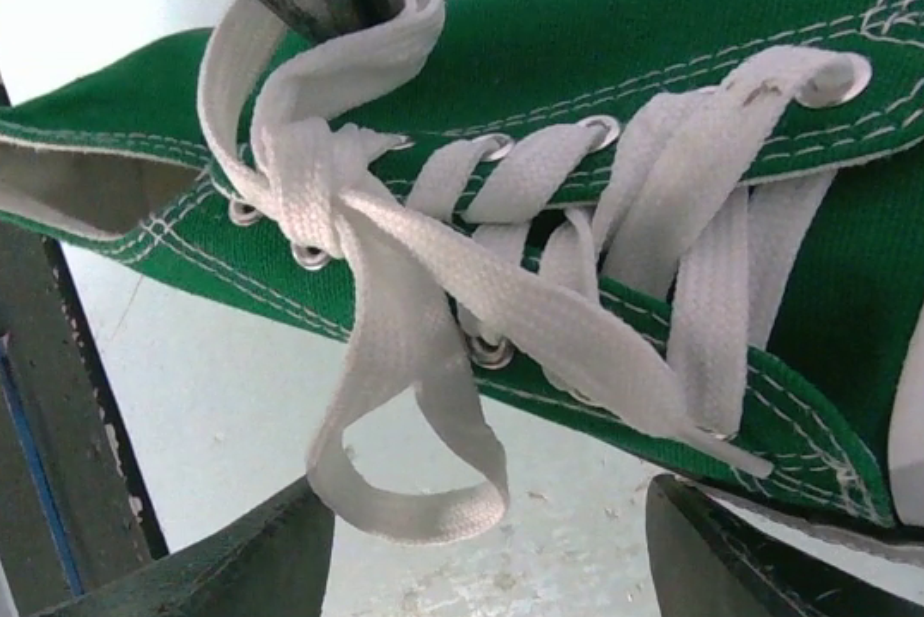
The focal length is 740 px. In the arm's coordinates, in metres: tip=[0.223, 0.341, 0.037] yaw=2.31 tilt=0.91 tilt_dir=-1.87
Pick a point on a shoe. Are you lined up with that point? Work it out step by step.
Shoe: at (784, 227)
Spot straight below the gripper: (485, 488)
Offset right in the image ≈ 0.059 m
Offset up in the image ≈ 0.047 m
Image right, in the arm's axes = (cos(yaw), sin(yaw)) = (cos(2.31), sin(2.31)) = (-0.674, 0.739)
Image up, in the arm's axes = (-sin(yaw), cos(yaw)) = (-0.739, -0.674)
Move = offset right · image right + offset up · image up = 0.059 · (-0.674, 0.739) + 0.047 · (-0.739, -0.674) = (-0.074, 0.012) m
Target = tip + move = (0.223, 0.341) + (-0.074, 0.012) = (0.149, 0.353) m
Distance to move = √((-0.074)² + 0.012²) = 0.075 m
Lined up (within 0.02 m)? 0.075 ≥ 0.02, so no
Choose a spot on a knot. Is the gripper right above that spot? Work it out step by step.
Knot: at (313, 158)
Spot straight below the gripper: (485, 488)
Offset right in the image ≈ 0.002 m
Offset up in the image ≈ 0.057 m
Image right, in the arm's axes = (cos(yaw), sin(yaw)) = (cos(2.31), sin(2.31)) = (-0.674, 0.739)
Image up, in the arm's axes = (-sin(yaw), cos(yaw)) = (-0.739, -0.674)
Move = offset right · image right + offset up · image up = 0.002 · (-0.674, 0.739) + 0.057 · (-0.739, -0.674) = (-0.043, -0.037) m
Target = tip + move = (0.223, 0.341) + (-0.043, -0.037) = (0.180, 0.304) m
Distance to move = √((-0.043)² + (-0.037)²) = 0.057 m
Lined up (within 0.02 m)? 0.057 ≥ 0.02, so no
